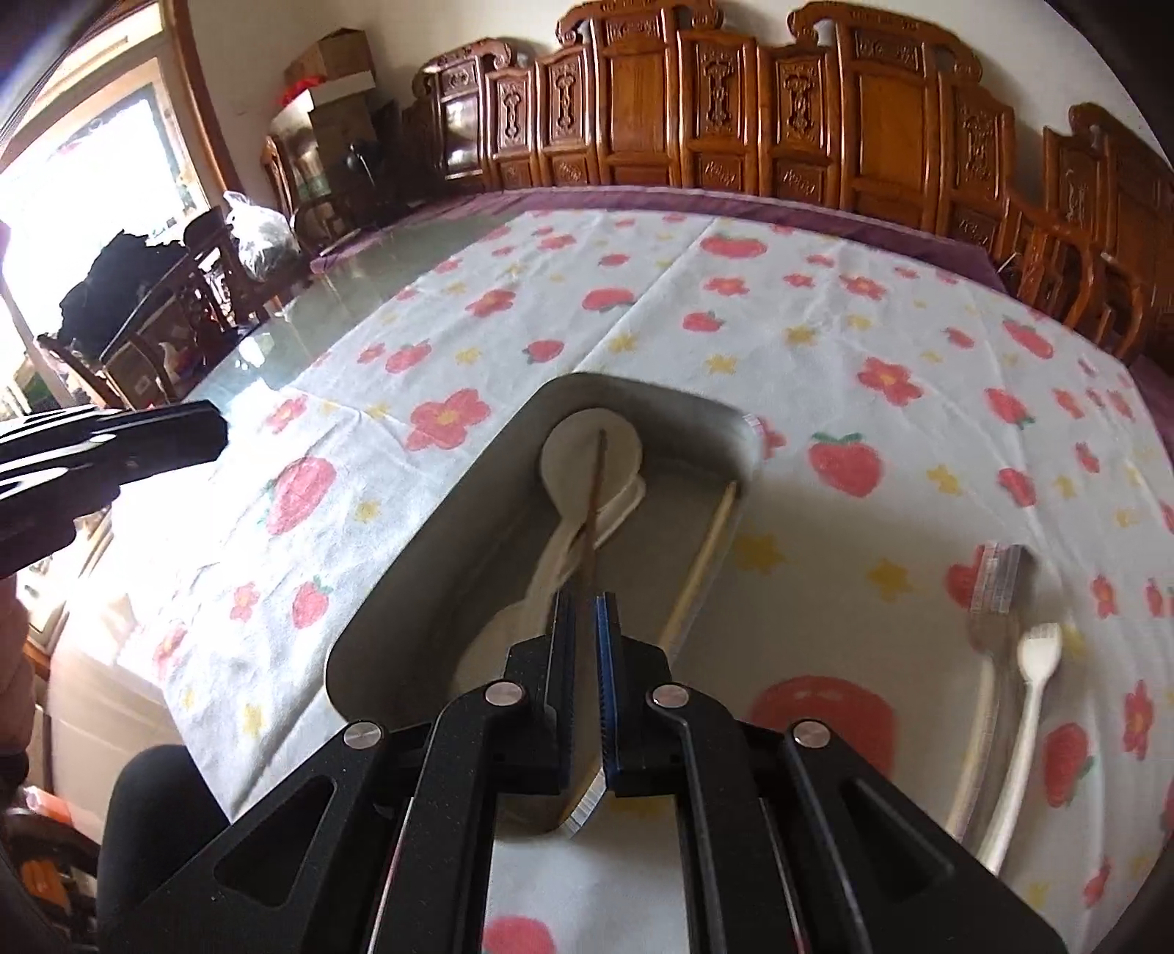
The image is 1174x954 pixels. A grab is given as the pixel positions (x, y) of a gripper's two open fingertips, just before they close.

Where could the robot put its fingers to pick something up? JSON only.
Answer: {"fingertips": [[567, 787], [624, 831]]}

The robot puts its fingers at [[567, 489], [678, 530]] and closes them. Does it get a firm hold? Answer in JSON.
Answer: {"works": false, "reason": "too_narrow"}

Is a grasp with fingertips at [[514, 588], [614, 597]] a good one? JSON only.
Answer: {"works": true}

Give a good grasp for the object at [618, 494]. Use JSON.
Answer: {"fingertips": [[526, 574], [599, 607]]}

